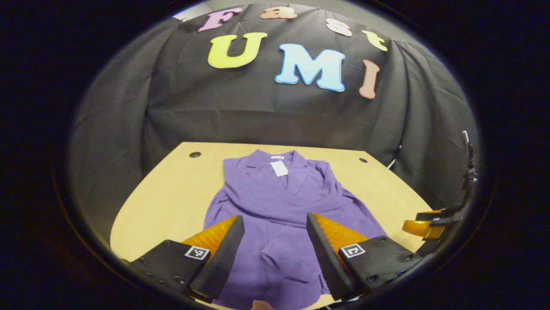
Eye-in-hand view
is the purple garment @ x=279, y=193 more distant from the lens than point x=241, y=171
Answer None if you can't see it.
No
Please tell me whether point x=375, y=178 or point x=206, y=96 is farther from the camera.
Point x=206, y=96
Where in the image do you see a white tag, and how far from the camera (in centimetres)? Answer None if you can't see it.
x=279, y=169, 54.0 cm
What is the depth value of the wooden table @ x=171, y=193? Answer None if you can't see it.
33.0 cm
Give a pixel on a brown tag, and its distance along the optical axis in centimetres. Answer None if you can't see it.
None
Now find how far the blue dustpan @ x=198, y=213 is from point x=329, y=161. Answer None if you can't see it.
None
